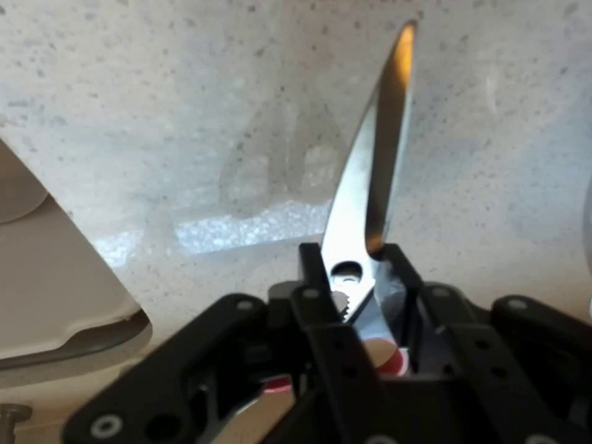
**What distance separates the scissors located at <354, 215> from the camera? A rough figure will do. Don't use digits.**
One hundred fifty-nine millimetres

**What distance is there between the spot at <385, 271> and the scissors located at <354, 215>? A rough figure will do. Don't use digits.**
Twenty-two millimetres

**How distant is the spot at <23, 324> from the spot at <552, 142>? A rough figure will do. Don't use digits.**
Four hundred one millimetres

**So how far away from us is the spot at <56, 243> in this picture? A rough figure will do. Don't use digits.**
Four hundred one millimetres

**closer one? the spot at <552, 142> / the spot at <419, 29>**
The spot at <419, 29>

**Determine whether the spot at <23, 324> or the spot at <423, 208> is closer to the camera.**
The spot at <423, 208>

